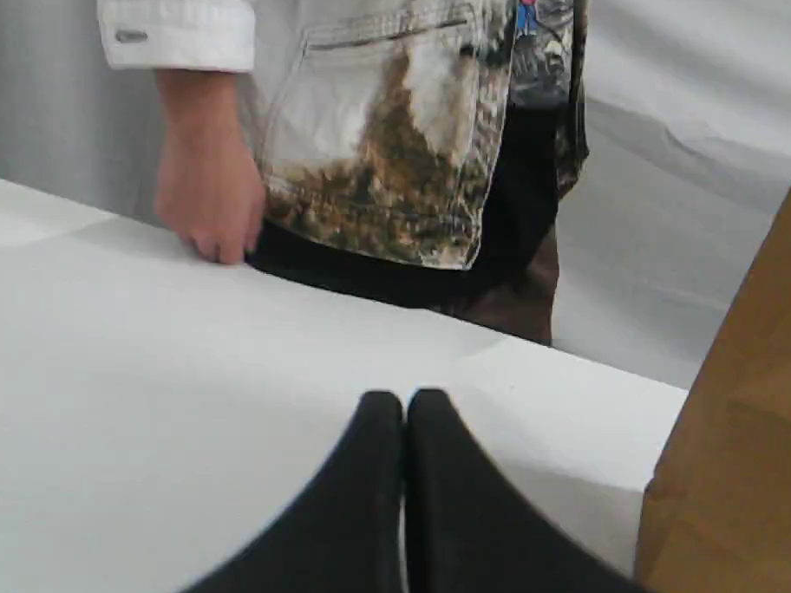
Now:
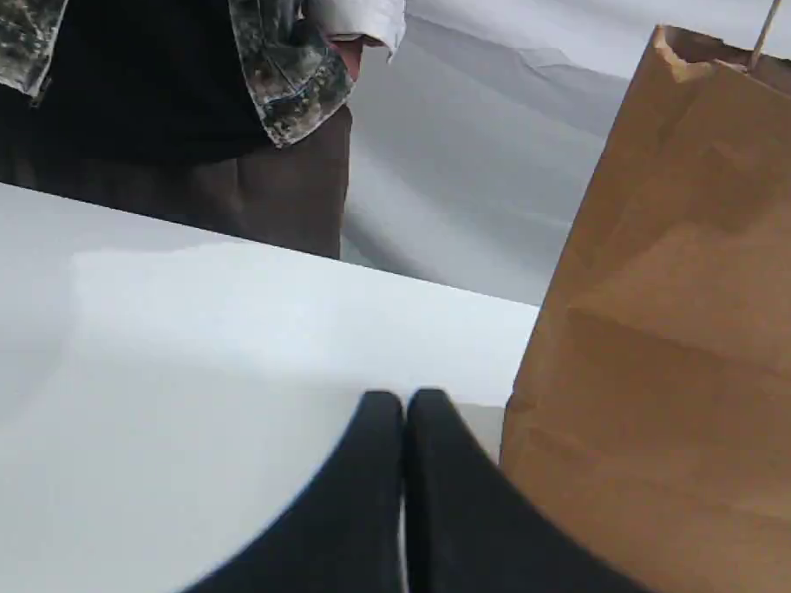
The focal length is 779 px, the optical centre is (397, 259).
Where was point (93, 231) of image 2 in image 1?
[248, 279]
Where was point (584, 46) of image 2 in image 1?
[734, 120]
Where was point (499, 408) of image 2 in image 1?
[638, 493]
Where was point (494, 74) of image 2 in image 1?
[637, 145]
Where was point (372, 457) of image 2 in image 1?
on the gripper
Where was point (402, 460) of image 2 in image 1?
on the gripper
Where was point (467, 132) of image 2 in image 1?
[605, 201]
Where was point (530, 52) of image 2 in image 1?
[676, 124]
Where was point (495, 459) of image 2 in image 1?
[634, 546]
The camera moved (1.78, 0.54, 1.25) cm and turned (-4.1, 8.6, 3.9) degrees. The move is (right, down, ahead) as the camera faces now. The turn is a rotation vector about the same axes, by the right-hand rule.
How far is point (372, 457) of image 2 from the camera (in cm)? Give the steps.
Same point in image 1: it moves with the camera, so can't triangulate
Estimated depth ≈ 9.3 cm
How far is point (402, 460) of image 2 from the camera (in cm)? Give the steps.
Same point in image 1: it moves with the camera, so can't triangulate
Estimated depth ≈ 9.4 cm
